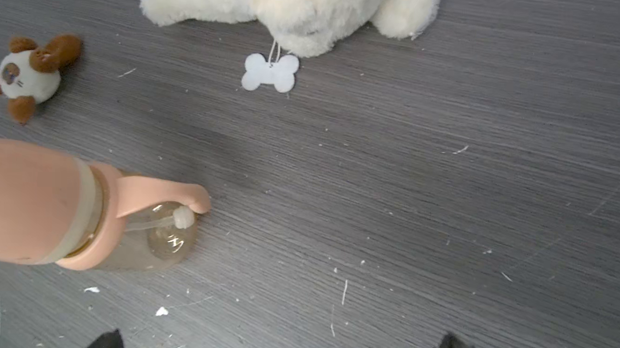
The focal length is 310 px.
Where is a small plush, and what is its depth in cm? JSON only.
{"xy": [27, 78], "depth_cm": 33.7}
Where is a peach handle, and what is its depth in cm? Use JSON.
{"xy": [142, 192], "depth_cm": 18.7}
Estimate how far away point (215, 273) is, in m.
0.262
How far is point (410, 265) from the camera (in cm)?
22.8
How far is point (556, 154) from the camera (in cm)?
22.5
